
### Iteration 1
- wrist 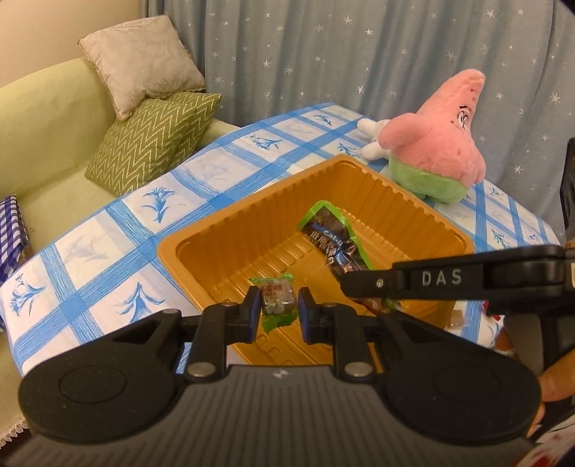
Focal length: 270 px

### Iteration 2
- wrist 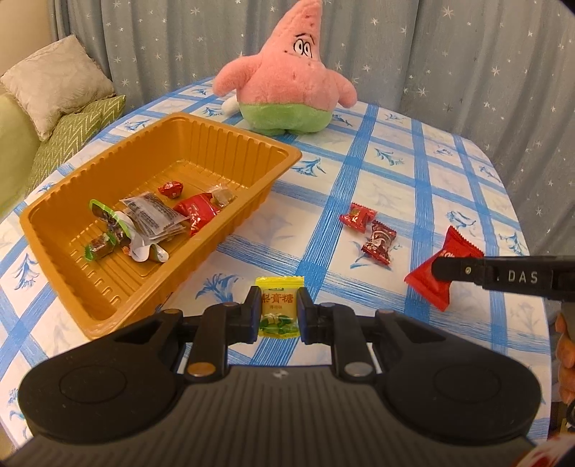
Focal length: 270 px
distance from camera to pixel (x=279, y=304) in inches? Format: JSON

{"result_in": 5.6}

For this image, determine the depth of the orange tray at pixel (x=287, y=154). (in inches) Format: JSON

{"result_in": 11.4}

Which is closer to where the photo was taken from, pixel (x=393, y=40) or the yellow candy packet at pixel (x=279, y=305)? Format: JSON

{"result": "yellow candy packet at pixel (x=279, y=305)"}

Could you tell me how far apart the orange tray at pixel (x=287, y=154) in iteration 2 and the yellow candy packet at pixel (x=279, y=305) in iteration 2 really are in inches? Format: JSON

{"result_in": 7.6}

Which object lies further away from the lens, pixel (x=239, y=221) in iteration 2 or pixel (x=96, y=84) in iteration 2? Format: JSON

{"result": "pixel (x=96, y=84) in iteration 2"}

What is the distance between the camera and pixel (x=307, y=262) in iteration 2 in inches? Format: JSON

{"result_in": 10.5}

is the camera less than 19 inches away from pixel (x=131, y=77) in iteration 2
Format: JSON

{"result": false}

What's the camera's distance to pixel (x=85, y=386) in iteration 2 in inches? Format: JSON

{"result_in": 1.7}

